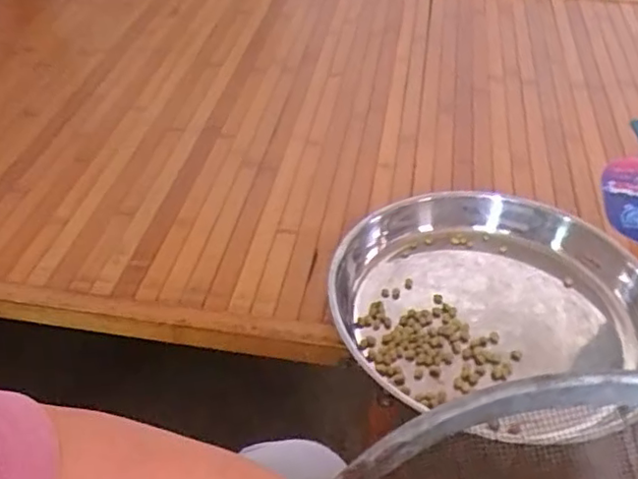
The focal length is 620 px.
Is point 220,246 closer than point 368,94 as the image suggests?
Yes

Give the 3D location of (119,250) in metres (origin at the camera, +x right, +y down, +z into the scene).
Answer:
(-0.233, 0.013, 0.717)

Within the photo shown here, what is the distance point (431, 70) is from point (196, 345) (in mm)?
704

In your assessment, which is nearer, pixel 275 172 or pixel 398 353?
pixel 398 353

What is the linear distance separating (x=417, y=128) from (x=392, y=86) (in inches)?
6.20

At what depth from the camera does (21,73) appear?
0.993m

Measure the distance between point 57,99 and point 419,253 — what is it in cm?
63.1

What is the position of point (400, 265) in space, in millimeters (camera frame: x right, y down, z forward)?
(94, 30, 720)

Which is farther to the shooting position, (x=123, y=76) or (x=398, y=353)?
(x=123, y=76)

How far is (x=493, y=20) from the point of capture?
4.099 ft

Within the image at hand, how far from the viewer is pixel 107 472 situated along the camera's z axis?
256mm

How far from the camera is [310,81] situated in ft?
3.451

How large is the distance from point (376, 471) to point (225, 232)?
0.463 metres

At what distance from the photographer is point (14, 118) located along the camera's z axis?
0.953 meters

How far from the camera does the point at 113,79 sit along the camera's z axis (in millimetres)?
1036

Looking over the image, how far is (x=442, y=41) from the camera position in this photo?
120.9 cm

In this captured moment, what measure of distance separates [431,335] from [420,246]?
14.4 cm

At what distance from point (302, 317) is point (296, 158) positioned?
0.300 m

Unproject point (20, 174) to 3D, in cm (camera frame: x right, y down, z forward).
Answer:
(-40.8, -8.8, 84.0)

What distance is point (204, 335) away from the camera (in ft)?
2.132

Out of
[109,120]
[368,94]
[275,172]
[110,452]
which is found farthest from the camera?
[368,94]

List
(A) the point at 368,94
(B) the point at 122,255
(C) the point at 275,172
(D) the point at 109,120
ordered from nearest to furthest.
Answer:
(B) the point at 122,255 < (C) the point at 275,172 < (D) the point at 109,120 < (A) the point at 368,94

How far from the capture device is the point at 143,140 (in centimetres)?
89.5
